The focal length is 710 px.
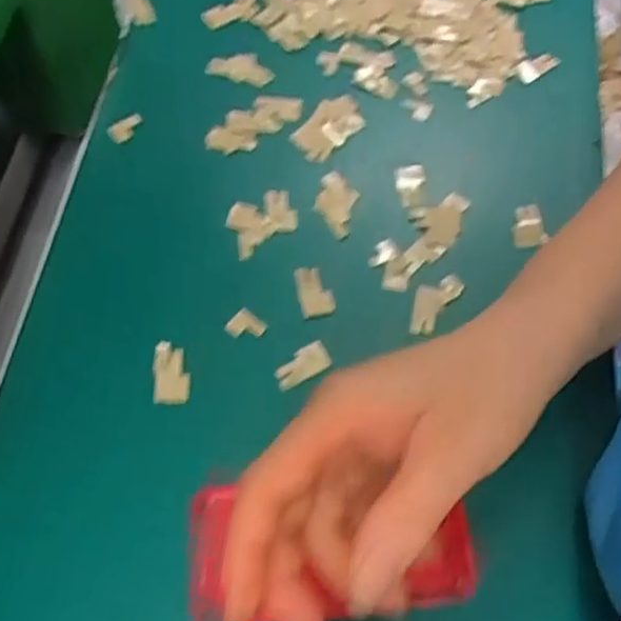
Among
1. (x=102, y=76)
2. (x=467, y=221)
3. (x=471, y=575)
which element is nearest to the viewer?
(x=471, y=575)

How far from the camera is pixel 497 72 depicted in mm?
456

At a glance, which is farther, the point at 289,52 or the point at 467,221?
the point at 289,52

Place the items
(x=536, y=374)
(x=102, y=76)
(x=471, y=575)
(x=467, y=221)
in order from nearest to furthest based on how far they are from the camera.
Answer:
1. (x=536, y=374)
2. (x=471, y=575)
3. (x=467, y=221)
4. (x=102, y=76)

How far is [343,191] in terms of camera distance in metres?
0.41

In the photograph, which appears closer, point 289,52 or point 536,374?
point 536,374

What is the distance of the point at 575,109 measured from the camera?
0.44 metres

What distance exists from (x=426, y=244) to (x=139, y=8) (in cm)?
26.7

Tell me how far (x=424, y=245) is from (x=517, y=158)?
86 millimetres

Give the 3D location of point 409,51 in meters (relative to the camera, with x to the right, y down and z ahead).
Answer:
(0.064, -0.165, 0.467)

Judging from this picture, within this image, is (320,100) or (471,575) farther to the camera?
(320,100)

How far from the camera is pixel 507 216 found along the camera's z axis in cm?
40.5

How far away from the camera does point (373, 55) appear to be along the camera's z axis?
18.30 inches

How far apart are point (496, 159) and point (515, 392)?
0.23 meters

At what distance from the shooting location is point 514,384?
235mm

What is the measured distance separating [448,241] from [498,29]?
6.61 inches

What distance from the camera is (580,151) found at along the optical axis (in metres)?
0.42

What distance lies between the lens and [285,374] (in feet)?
1.17

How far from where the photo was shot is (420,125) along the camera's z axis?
0.43 meters

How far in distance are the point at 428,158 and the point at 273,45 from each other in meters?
0.14

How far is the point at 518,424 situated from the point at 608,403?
4.79 inches

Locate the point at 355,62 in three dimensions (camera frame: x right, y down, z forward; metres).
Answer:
(0.029, -0.157, 0.464)

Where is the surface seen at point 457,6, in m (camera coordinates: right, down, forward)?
(0.097, -0.198, 0.479)
